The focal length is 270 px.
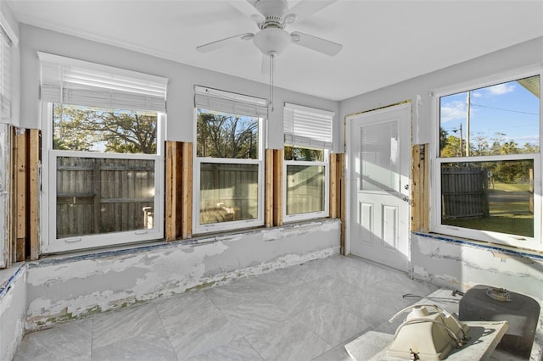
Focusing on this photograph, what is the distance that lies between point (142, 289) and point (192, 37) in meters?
2.50

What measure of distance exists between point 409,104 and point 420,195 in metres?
1.19

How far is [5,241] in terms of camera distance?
2.08 m

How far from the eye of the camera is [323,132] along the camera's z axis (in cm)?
432

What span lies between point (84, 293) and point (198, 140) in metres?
1.87

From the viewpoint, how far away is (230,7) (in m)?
2.05

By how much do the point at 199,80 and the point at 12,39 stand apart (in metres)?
1.58

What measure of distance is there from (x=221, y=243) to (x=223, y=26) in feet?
7.45

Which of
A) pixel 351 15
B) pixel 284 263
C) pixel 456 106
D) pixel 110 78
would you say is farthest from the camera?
pixel 284 263

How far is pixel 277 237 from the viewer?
370 cm

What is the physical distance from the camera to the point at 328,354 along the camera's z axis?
1996mm

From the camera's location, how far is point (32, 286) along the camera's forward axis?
7.36ft

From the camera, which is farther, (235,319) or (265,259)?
(265,259)

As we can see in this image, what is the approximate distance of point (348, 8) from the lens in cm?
205

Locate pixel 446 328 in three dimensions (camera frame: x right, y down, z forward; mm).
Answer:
(817, 690, 1252)

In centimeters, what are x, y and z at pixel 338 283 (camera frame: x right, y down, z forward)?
(81, 126, 328)

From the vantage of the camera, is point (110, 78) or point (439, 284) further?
point (439, 284)

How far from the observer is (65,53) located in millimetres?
2418

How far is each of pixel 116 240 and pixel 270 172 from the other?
196 centimetres

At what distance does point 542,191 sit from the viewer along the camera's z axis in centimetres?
250

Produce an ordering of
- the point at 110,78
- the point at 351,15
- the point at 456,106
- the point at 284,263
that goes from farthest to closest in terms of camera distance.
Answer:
the point at 284,263, the point at 456,106, the point at 110,78, the point at 351,15

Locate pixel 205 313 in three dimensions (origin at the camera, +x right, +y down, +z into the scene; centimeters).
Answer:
(-62, 127, 254)

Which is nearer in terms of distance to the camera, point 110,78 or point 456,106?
point 110,78
